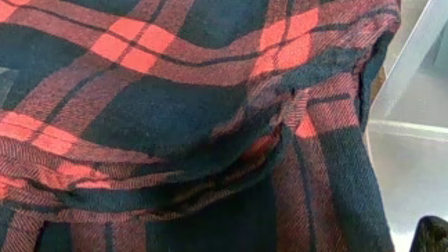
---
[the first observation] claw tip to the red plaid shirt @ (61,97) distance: 0.109 metres.
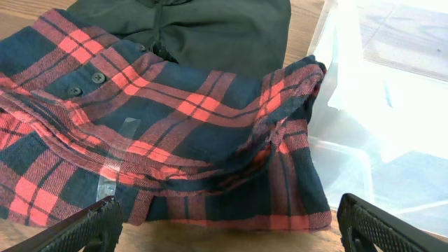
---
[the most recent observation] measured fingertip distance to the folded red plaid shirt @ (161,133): 0.109 metres.
